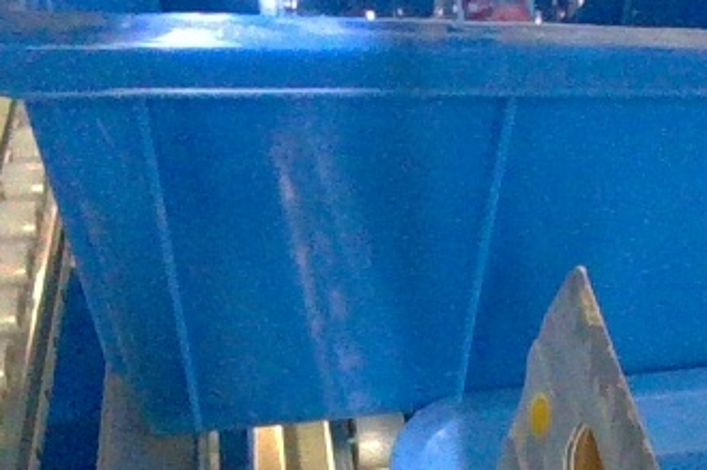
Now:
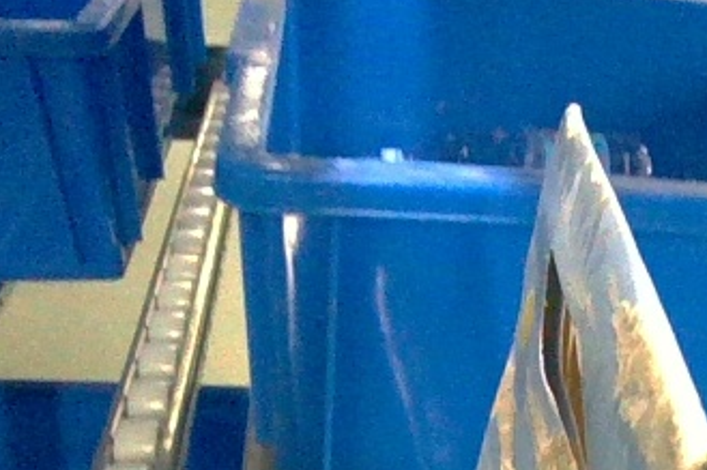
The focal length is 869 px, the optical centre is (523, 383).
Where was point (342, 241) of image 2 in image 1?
[159, 130]
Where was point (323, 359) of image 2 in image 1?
[168, 278]
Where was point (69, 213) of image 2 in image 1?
out of view
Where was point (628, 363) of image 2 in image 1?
moved
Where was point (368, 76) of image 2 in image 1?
out of view
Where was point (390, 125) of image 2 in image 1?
out of view
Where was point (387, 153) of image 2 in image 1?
out of view
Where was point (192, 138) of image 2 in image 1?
out of view
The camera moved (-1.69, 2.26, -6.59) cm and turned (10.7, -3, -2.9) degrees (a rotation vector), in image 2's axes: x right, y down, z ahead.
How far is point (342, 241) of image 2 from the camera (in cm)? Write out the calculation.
In image 1: (159, 130)
Lens distortion: small
Corrected for the turn = (159, 130) rotated by (-10.7, 3, 2.9) degrees = (232, 286)
Disparity in x = 232 - 342 = -110 px
Pixels from centre = 232 - 523 = -291 px
Depth = (focal length · move right - pixels from centre · move ahead) / disparity = (869 · (-1.69) - (-291) · (-6.59)) / (-110) = (-1468.61 - 1917.69) / (-110) = -3386.3 / (-110) = 30.8 cm
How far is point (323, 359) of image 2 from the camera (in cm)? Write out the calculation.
In image 1: (168, 278)
Lens distortion: small
Corrected for the turn = (168, 278) rotated by (-10.7, 3, 2.9) degrees = (224, 425)
Disparity in x = 224 - 323 = -99 px
Pixels from centre = 224 - 523 = -299 px
Depth = (focal length · move right - pixels from centre · move ahead) / disparity = (869 · (-1.69) - (-299) · (-6.59)) / (-99) = (-1468.61 - 1970.41) / (-99) = -3439.02 / (-99) = 34.7 cm
